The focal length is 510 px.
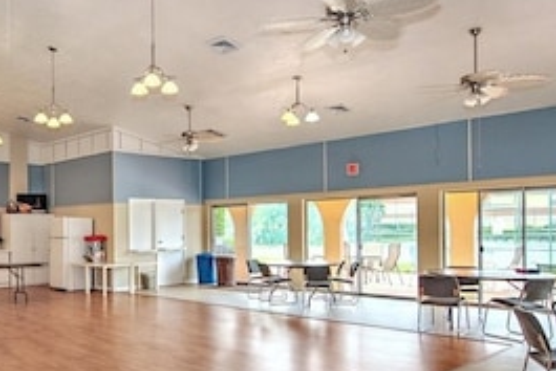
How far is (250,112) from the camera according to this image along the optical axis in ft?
32.7

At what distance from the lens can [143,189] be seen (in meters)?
11.6

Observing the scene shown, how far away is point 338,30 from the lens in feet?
14.2

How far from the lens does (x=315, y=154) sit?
11606 millimetres

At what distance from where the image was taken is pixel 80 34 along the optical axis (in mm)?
6831

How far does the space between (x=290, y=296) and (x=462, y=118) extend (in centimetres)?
451

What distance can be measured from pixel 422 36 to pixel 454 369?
4054 mm

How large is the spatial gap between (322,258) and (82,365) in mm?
7535

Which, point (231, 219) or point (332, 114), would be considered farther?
point (231, 219)

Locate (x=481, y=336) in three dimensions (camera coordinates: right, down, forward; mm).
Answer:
(2382, 1923, 7027)

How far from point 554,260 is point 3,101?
10.3 metres

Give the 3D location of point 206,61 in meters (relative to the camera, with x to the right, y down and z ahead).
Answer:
(-1.16, -1.81, 7.70)

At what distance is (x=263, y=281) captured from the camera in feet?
29.4

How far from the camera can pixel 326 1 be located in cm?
405

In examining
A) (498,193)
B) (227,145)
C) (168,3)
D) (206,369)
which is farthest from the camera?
(227,145)

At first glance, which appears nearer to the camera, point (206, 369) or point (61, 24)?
point (206, 369)

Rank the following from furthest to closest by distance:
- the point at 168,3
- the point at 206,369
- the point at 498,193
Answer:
1. the point at 498,193
2. the point at 168,3
3. the point at 206,369

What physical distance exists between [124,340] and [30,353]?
47.9 inches

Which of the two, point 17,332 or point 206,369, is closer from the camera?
point 206,369

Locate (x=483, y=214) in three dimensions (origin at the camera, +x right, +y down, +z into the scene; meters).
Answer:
(3.39, 0.59, 10.14)

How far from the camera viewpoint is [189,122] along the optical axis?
1069 centimetres

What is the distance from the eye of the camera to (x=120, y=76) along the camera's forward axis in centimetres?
827

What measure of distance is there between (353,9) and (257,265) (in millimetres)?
5704
